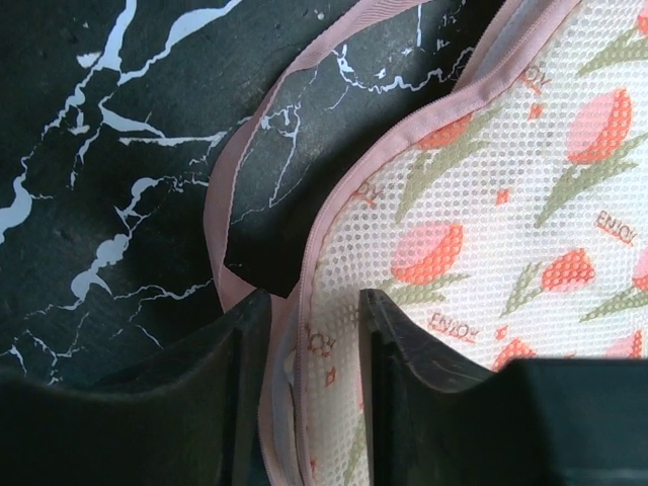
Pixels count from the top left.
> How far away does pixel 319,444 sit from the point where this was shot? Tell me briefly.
The distance from the camera to pixel 319,444 is 14.5 cm.
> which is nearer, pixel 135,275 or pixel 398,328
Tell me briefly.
Of pixel 398,328 and pixel 135,275, the one nearer the lens is pixel 398,328.
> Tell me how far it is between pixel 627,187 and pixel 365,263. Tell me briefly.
The estimated distance from pixel 365,263 to pixel 627,187 is 10.5 cm.
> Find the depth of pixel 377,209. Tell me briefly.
The range from the camera to pixel 377,209 is 15.0 cm.
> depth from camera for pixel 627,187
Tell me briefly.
In this image, the depth of pixel 627,187 is roughly 16.1 cm.
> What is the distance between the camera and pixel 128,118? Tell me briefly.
Relative to the camera, pixel 128,118 sits at a depth of 15.6 cm.
